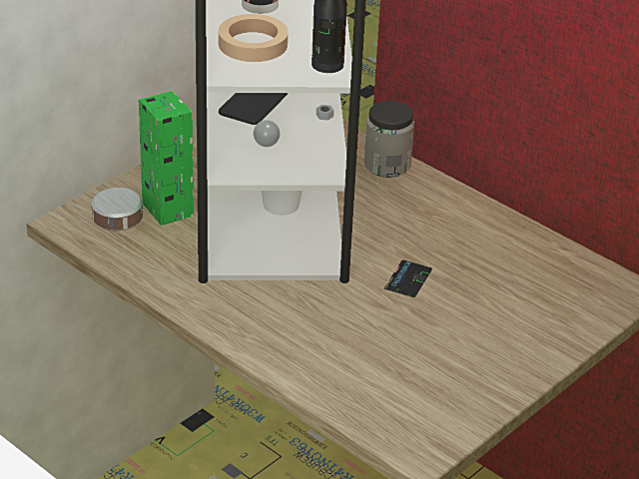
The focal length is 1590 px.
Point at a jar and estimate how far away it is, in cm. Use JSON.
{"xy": [388, 139], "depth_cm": 276.1}
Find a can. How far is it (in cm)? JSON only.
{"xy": [117, 209], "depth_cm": 265.0}
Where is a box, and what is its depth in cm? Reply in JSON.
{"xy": [167, 157], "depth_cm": 260.1}
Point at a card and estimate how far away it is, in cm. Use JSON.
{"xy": [408, 278], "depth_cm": 258.2}
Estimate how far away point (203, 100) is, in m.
2.350
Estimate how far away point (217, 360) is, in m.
2.439
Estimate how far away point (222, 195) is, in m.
2.736
